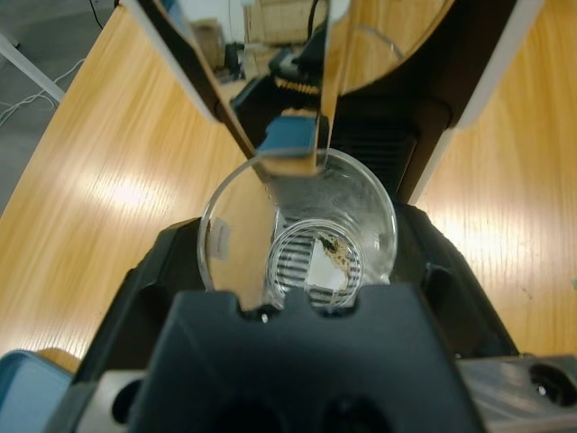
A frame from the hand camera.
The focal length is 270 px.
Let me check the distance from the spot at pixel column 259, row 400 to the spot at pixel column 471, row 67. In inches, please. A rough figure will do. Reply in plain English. Roughly 4 inches in a straight line.
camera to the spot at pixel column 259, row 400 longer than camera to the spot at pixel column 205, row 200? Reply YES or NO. NO.
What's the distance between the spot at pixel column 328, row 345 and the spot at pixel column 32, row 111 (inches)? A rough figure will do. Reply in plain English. About 94 inches, straight-line.
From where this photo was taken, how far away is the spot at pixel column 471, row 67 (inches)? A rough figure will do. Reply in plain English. Around 3 inches.
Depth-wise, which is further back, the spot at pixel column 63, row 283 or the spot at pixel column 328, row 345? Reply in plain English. The spot at pixel column 63, row 283, it's more distant.
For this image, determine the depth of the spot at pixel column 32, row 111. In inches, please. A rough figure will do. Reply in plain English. It's about 63 inches away.
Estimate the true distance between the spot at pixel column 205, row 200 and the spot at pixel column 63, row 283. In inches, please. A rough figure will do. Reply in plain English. It's about 6 inches.
